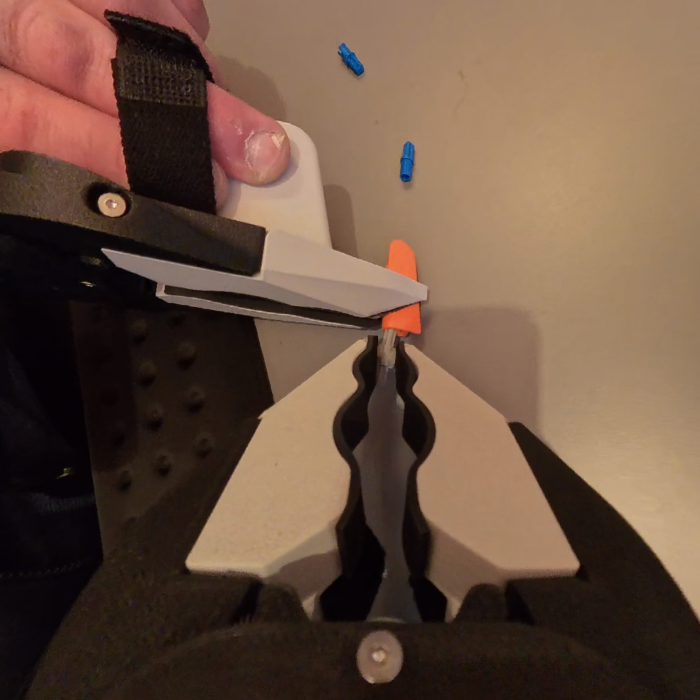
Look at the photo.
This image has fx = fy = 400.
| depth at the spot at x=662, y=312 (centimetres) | 13 |
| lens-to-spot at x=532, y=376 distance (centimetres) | 14 |
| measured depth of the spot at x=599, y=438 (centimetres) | 13 |
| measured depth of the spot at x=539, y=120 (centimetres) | 16 |
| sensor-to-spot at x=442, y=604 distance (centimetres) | 14 |
